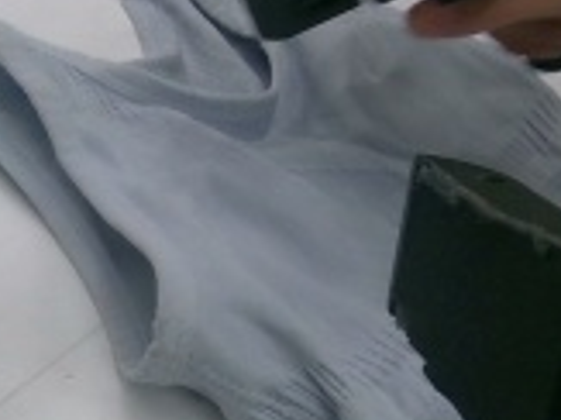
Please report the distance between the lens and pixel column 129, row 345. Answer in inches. 10.7 in
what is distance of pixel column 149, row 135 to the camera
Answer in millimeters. 339 mm
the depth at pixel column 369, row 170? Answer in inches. 14.7 in
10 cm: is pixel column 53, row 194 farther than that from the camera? Yes
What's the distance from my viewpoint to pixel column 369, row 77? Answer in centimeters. 38.4 cm
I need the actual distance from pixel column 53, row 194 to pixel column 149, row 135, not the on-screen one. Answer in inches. 2.2 in
